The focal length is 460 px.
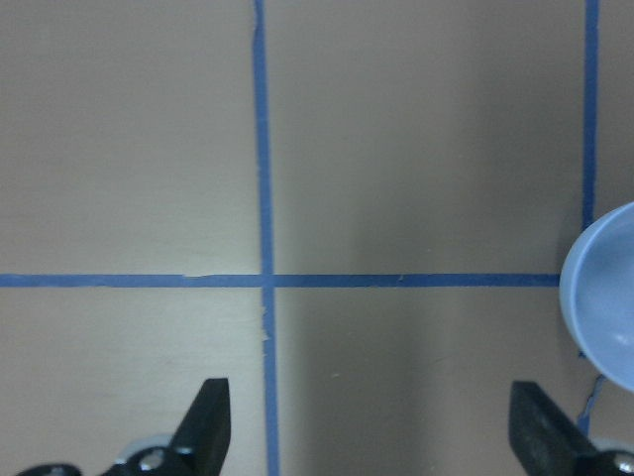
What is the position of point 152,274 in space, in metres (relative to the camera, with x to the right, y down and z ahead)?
(-0.130, 0.027, 0.356)

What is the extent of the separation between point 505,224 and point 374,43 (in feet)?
0.547

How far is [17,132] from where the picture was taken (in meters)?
0.351

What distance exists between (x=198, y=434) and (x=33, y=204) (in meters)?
0.315

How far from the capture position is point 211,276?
1.164 feet

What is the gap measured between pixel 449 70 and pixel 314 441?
30.2 centimetres

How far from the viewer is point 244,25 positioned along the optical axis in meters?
0.340

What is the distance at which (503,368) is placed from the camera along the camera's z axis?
0.355m

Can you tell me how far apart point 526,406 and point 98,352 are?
1.085 ft

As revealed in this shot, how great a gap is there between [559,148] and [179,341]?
0.324m

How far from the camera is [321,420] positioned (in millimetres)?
362

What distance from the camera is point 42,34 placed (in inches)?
13.57

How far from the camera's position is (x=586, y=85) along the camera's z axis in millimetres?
337

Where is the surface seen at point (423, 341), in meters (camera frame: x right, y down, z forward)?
(0.080, 0.078, 0.355)

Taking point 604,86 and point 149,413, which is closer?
point 604,86

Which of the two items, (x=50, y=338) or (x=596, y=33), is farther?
(x=50, y=338)

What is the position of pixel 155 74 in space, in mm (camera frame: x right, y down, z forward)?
(-123, -124, 345)

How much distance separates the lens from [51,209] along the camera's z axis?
0.355 m

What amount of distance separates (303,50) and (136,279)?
0.216 m

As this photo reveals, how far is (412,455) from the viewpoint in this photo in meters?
0.362
